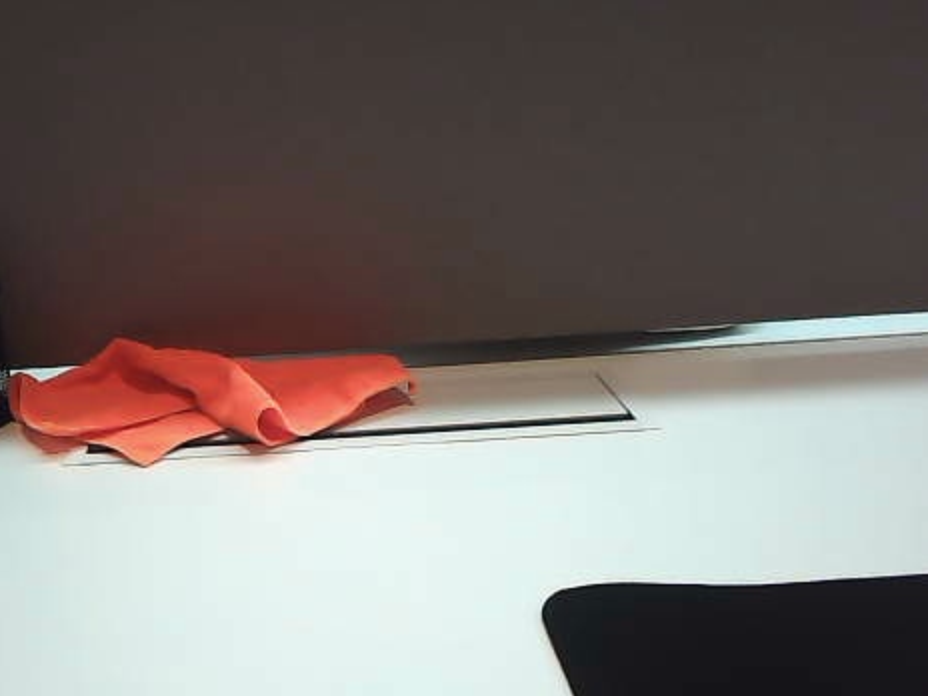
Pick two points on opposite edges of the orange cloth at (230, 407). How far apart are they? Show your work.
Actual size ≈ 25.4 cm
Edges: (10, 394), (353, 415)
Size in pixels = √((353 - 10)² + (415 - 394)²) = 344 px
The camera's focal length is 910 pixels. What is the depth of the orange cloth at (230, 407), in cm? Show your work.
Depth = focal length × actual size / size in pixels = 910 × 25.4 / 344 = 67.2 cm
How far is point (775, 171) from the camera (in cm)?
66.5
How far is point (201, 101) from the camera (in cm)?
63.0
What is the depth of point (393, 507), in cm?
52.3
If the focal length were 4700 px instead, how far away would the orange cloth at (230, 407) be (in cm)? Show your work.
Depth = focal length × actual size / size in pixels = 4700 × 25.4 / 344 = 347.0 cm
